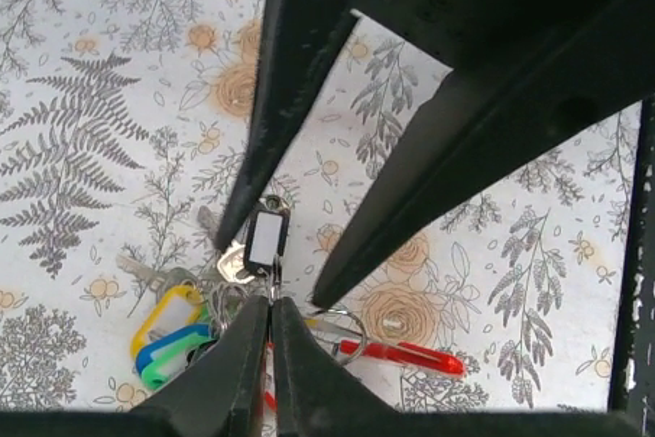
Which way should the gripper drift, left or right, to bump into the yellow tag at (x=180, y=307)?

left

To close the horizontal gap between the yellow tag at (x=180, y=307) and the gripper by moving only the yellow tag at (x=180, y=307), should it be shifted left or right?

right

